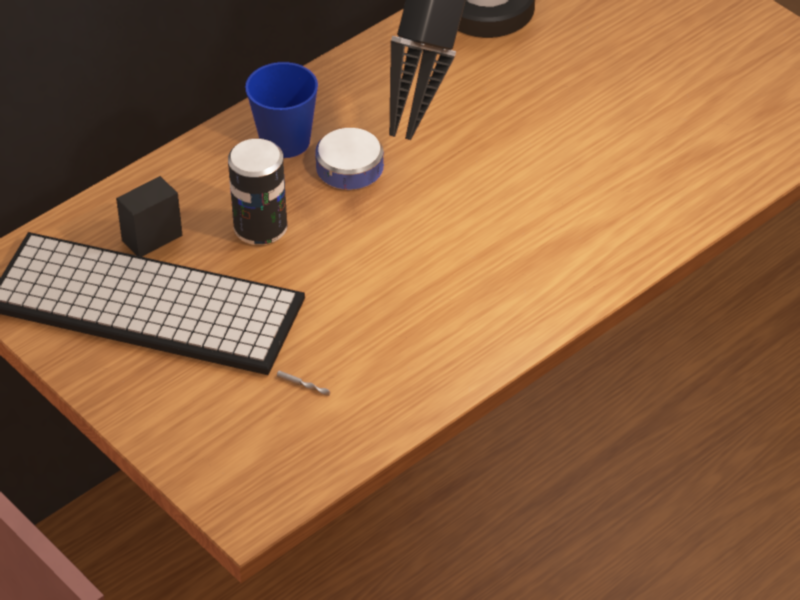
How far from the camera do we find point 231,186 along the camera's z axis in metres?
2.835

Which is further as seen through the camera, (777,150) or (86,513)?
(86,513)

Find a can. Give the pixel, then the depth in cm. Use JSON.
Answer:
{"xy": [257, 191], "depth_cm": 281.5}

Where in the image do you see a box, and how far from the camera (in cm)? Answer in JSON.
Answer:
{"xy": [149, 216], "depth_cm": 283.8}

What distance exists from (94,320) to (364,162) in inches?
15.84

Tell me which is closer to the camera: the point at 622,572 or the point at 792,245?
the point at 622,572

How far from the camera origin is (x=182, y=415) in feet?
8.840

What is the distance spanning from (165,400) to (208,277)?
186mm

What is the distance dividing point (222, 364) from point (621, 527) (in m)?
1.185

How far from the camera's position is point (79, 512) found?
378.5 cm

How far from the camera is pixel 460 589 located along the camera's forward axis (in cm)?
366.9

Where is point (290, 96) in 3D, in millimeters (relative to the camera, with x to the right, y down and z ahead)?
(-139, -259, 3006)

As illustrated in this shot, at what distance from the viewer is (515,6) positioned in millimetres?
3144

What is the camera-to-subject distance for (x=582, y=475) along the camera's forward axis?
150.63 inches

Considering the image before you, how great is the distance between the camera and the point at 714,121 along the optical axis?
3.032 meters

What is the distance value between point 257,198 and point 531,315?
1.165 feet

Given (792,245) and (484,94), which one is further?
(792,245)

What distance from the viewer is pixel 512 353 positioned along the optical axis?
9.039 feet

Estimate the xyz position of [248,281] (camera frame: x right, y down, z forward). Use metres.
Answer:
(-0.181, -0.022, 2.823)
